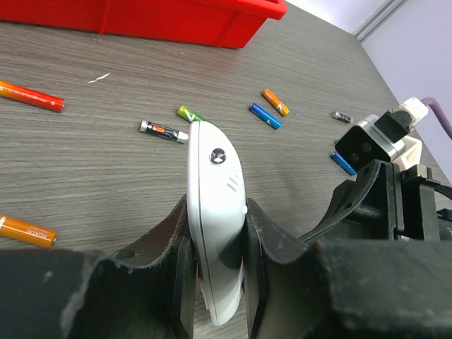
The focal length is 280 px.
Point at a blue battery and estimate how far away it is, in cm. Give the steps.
Location: (256, 109)
Edge pixels: (251, 105), (280, 127)
Apparent size = sqrt((280 - 251)**2 + (127 - 105)**2) = 36 px
Real size ~ 4.3 cm
Depth = focal length * real size / apparent size = 280 * 4.3 / 36 = 33.4 cm
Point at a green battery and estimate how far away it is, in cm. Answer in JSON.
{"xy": [184, 112], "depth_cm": 26.2}
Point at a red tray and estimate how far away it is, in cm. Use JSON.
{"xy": [214, 22], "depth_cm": 30.9}
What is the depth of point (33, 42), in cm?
22.3
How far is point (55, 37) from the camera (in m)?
0.237
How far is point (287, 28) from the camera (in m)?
0.521
